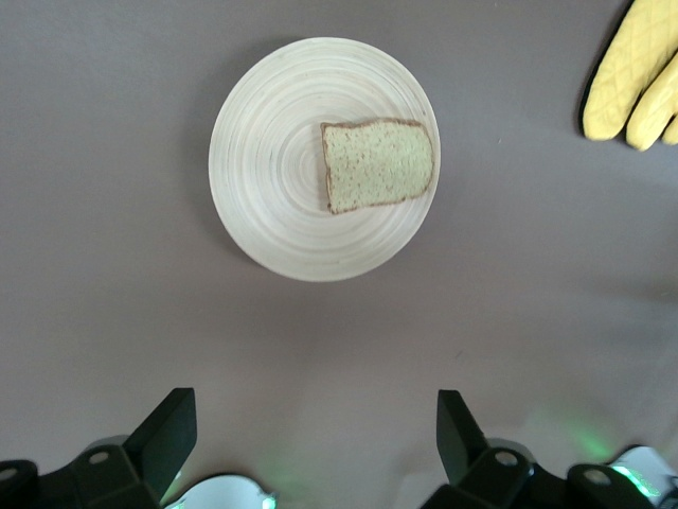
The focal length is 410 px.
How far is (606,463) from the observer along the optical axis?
105.3cm

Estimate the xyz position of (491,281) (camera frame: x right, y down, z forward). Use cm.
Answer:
(26.0, 3.9, 71.7)

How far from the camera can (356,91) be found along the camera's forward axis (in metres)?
0.51

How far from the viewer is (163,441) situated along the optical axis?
0.405ft

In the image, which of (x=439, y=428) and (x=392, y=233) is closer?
(x=439, y=428)

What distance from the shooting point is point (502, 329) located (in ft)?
2.52

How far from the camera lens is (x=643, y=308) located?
0.87 metres

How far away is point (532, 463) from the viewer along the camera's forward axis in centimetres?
10.5

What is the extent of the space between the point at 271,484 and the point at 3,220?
582mm

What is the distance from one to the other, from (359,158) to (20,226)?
0.41 meters

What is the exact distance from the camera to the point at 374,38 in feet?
1.72

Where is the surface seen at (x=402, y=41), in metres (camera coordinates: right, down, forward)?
(0.078, -0.284, 0.533)

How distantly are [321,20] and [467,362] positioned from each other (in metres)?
0.61

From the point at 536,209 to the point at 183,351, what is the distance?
60.7 cm

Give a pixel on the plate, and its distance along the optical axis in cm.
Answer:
(275,159), 52.2 cm

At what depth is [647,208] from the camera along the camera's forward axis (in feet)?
2.53

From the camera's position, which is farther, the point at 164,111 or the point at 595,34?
the point at 595,34

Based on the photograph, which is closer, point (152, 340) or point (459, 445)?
point (459, 445)
